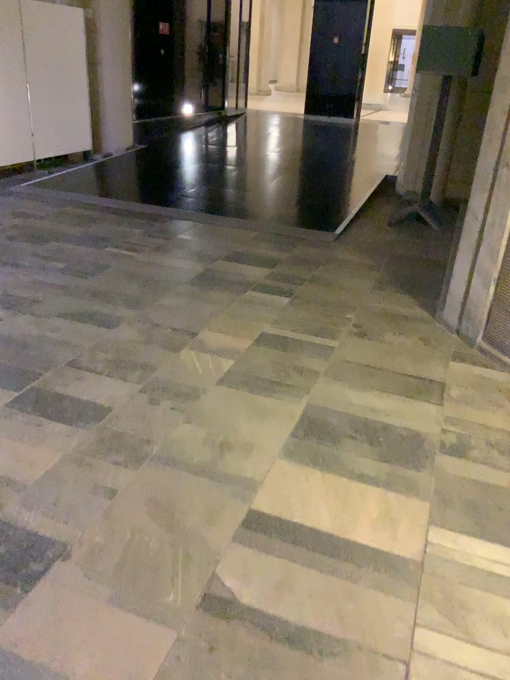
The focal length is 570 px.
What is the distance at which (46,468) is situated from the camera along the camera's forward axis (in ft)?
7.03

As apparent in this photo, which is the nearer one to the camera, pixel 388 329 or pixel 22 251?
pixel 388 329

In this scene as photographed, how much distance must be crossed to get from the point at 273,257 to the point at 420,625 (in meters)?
3.36

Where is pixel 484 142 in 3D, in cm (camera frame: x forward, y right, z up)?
(297, 121, 104)

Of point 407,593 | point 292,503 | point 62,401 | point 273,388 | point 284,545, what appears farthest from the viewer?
point 273,388

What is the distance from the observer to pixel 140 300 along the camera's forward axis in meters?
3.64

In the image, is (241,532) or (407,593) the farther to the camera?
(241,532)

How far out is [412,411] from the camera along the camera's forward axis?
2.65m

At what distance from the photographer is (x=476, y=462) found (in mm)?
2335

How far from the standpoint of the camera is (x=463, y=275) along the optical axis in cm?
333

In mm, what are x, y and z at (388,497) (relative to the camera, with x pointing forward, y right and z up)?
(2109, 493, -582)

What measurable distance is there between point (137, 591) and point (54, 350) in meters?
1.61

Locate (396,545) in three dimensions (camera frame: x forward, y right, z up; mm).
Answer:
(1901, 470, -684)

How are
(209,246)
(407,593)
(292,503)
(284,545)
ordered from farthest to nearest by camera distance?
1. (209,246)
2. (292,503)
3. (284,545)
4. (407,593)

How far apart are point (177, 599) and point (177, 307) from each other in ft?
7.05

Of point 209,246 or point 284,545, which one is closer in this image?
point 284,545

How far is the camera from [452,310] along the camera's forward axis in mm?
3407

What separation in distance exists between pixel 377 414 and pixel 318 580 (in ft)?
3.34

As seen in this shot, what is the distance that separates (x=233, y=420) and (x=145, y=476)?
515 millimetres

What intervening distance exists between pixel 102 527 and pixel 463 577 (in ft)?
3.83

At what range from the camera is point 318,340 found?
3294 millimetres

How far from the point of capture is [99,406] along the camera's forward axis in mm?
2534

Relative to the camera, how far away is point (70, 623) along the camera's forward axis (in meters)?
1.56
